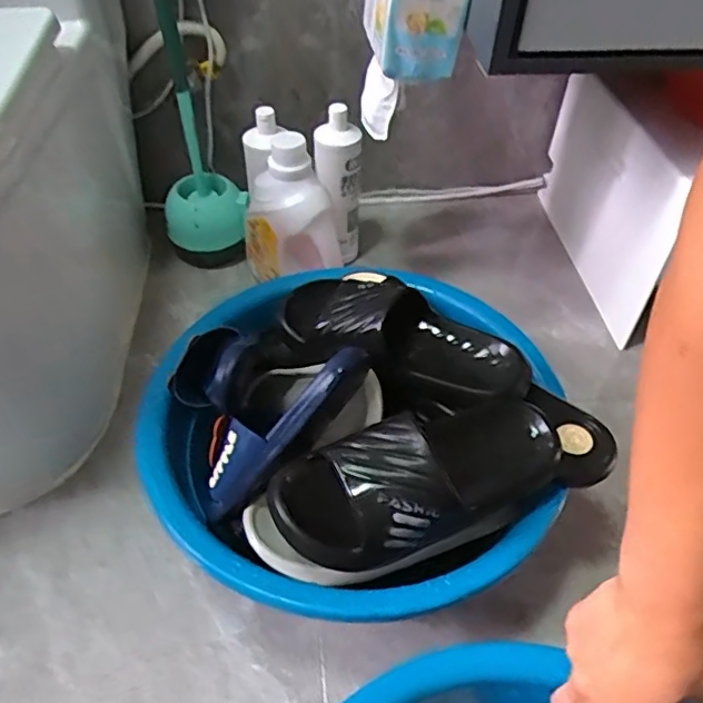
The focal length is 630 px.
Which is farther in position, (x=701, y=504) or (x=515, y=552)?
(x=515, y=552)

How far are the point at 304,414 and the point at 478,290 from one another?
2.372ft

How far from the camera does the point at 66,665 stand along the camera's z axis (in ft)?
2.13

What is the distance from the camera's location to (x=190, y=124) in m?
1.06

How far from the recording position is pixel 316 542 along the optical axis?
505mm

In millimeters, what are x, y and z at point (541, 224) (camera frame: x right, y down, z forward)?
(379, -255, 1254)

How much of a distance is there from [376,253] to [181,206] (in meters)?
0.36

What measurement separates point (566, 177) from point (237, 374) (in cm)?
79.1

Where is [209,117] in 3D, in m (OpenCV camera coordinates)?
(-0.248, -0.409, 1.095)

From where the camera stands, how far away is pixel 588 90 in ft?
3.16

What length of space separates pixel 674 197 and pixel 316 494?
0.64 meters

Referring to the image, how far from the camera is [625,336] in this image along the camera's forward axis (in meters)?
0.95

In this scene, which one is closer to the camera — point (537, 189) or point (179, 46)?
point (179, 46)

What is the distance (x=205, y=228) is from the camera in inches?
41.79

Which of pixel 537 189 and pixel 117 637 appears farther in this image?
pixel 537 189

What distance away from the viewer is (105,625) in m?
0.68

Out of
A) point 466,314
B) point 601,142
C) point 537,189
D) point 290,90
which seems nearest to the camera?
point 466,314

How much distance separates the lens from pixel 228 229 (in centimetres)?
108.3

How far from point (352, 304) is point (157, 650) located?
420 millimetres

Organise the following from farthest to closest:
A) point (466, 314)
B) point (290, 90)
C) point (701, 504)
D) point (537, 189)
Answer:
point (537, 189), point (290, 90), point (466, 314), point (701, 504)

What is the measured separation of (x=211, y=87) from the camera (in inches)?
41.40

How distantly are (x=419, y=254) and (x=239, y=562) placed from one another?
76.0 centimetres

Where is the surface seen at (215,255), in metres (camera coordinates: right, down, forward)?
(-0.240, -0.169, 1.104)
